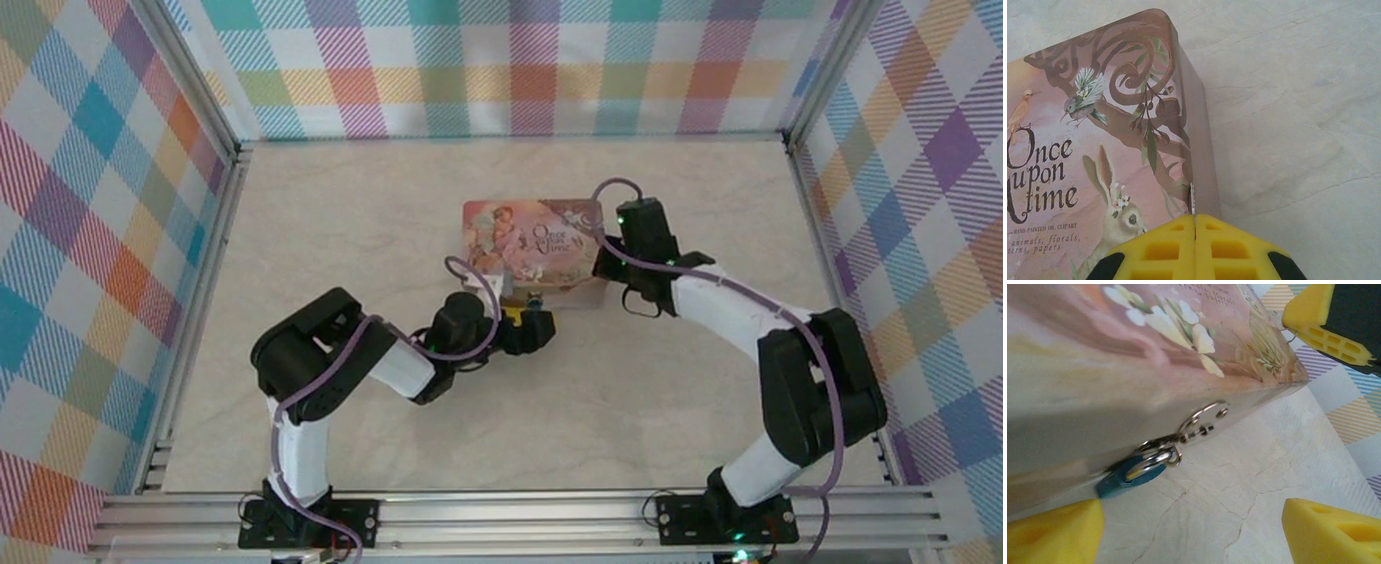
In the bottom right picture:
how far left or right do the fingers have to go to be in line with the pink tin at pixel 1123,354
2.0 centimetres left
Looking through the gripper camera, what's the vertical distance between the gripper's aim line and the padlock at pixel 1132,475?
1.4 centimetres up
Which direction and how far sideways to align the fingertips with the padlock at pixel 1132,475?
2.4 centimetres left
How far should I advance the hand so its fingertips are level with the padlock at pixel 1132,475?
approximately 0.6 centimetres
